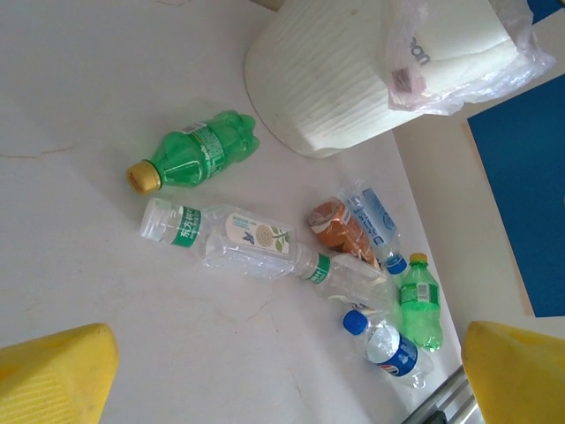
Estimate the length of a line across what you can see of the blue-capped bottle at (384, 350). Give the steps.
Physical size ≈ 5.3 cm
Edge pixels: (374, 362), (399, 333)
Size in the image = sqrt((399 - 374)^2 + (362 - 333)^2) = 38 px
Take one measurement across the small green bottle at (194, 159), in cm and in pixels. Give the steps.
Physical size ≈ 5.6 cm
Edge pixels: (183, 129), (203, 181)
Size in the image = sqrt((203 - 183)^2 + (181 - 129)^2) = 56 px
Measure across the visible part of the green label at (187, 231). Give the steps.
Physical size ≈ 3.7 cm
Edge pixels: (183, 246), (194, 209)
Size in the image = sqrt((194 - 183)^2 + (246 - 209)^2) = 39 px
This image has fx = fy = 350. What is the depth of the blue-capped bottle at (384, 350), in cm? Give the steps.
Distance from the camera = focal length * physical size / size in the image = 350 * 5.3 / 38 = 48.8 cm
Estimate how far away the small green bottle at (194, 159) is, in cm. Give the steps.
Distance from the camera = focal length * physical size / size in the image = 350 * 5.6 / 56 = 35.0 cm
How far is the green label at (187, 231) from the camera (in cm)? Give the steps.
Distance from the camera = focal length * physical size / size in the image = 350 * 3.7 / 39 = 33.2 cm
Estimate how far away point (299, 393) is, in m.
0.411
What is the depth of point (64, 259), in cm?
29.6
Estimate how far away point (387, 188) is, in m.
0.679
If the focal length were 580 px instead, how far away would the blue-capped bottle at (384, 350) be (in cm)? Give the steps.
Distance from the camera = focal length * physical size / size in the image = 580 * 5.3 / 38 = 80.9 cm
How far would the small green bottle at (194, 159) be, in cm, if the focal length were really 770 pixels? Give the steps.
Distance from the camera = focal length * physical size / size in the image = 770 * 5.6 / 56 = 77.0 cm
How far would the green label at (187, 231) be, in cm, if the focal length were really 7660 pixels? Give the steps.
Distance from the camera = focal length * physical size / size in the image = 7660 * 3.7 / 39 = 726.7 cm
